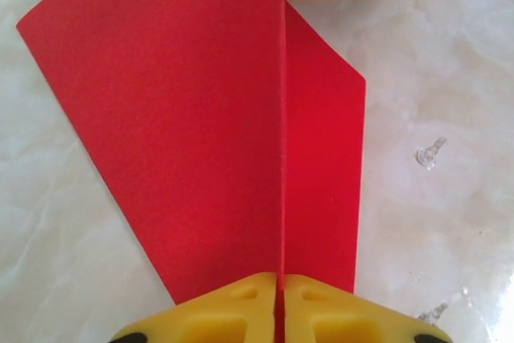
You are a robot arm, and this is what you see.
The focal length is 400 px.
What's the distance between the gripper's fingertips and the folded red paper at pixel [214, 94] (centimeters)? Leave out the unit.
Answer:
7.0
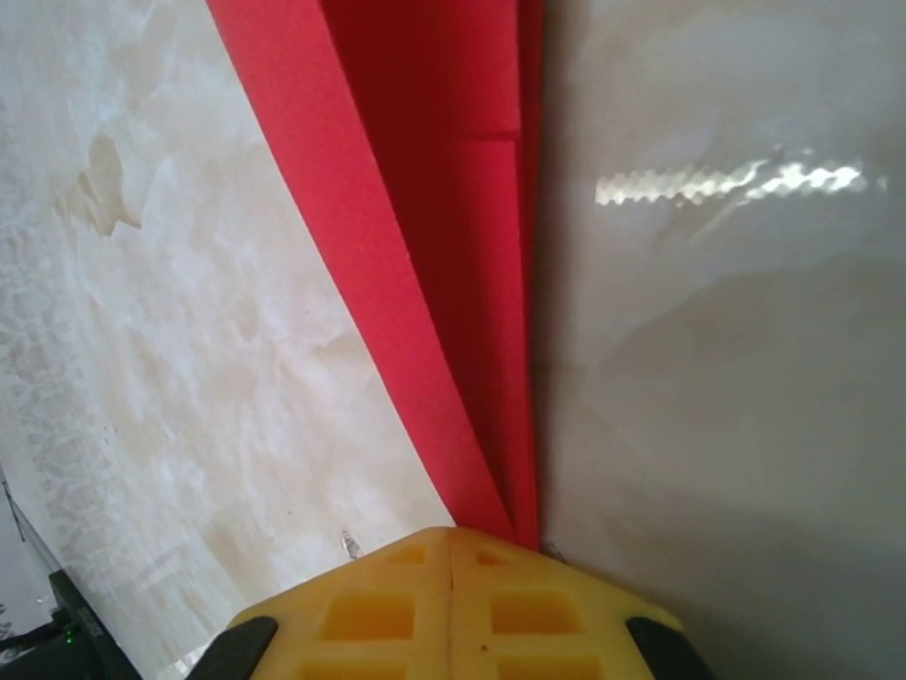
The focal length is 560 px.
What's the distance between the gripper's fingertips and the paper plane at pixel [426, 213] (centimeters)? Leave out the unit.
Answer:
5.9
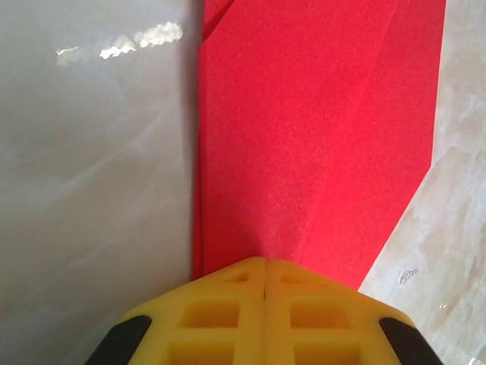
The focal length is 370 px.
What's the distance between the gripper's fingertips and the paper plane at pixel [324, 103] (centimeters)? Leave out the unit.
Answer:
4.7
